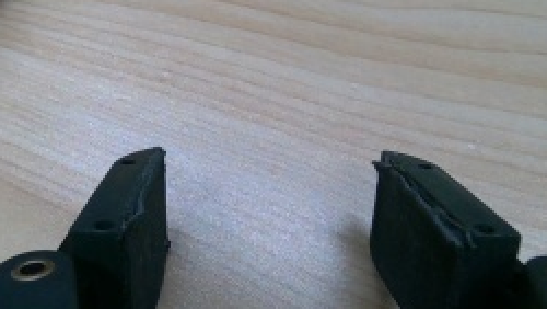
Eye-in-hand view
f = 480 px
Query: Relative to the camera, is the spot at (117, 178) nearer than the spot at (243, 193)?
a. Yes
b. No
Result: a
Query: what is distance of the spot at (320, 288) to the camera
a. 415 mm
b. 209 mm
c. 105 mm
Result: c
Query: Is the spot at (327, 161) less than 80 mm out from the lens?
a. No
b. Yes
Result: a
Query: How far is the spot at (222, 145) from me, looking through this camera?
a. 71 mm
b. 122 mm
Result: b
Query: Please tell me the depth of the spot at (200, 207) as seen from the camera.
a. 169 mm
b. 253 mm
c. 113 mm
Result: c
Query: How far are the spot at (327, 161) and the spot at (36, 136) from each other?
a. 76 mm
b. 47 mm
c. 29 mm
Result: a
Query: What's the range from the camera to the spot at (36, 136)?
a. 74 mm
b. 119 mm
Result: b
